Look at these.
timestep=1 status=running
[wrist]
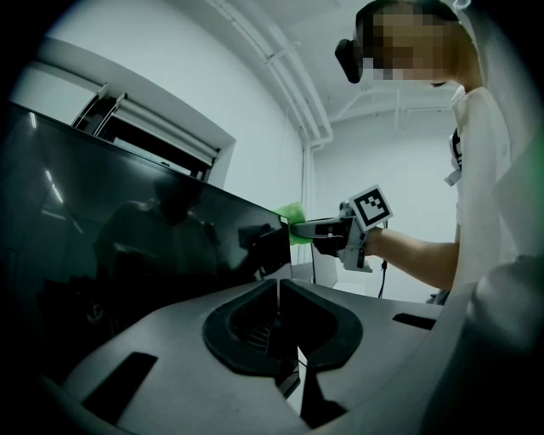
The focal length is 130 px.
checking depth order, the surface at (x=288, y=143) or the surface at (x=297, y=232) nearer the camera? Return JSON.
{"estimate": "surface at (x=297, y=232)"}
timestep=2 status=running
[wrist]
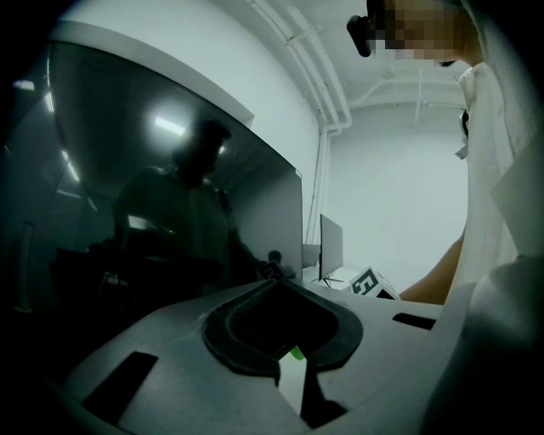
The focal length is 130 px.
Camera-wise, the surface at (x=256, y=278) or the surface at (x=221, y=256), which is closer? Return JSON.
{"estimate": "surface at (x=221, y=256)"}
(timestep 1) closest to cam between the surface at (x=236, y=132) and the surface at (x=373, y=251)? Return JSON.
{"estimate": "surface at (x=373, y=251)"}
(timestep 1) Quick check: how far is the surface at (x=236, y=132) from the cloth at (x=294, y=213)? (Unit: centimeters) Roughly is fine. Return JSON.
{"estimate_cm": 78}
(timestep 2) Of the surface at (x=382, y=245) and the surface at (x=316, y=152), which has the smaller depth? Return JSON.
{"estimate": "surface at (x=382, y=245)"}
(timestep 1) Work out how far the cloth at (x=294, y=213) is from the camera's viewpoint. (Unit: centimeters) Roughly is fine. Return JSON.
{"estimate_cm": 28}
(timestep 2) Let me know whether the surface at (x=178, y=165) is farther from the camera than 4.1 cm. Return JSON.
{"estimate": true}
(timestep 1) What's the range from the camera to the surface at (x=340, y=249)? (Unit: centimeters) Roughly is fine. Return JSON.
{"estimate_cm": 23}
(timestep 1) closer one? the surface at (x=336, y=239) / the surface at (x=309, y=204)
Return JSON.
{"estimate": "surface at (x=336, y=239)"}
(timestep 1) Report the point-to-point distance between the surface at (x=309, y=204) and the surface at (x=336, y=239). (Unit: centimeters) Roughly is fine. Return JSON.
{"estimate_cm": 140}
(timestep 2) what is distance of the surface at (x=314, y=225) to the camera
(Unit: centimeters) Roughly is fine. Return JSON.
{"estimate_cm": 145}
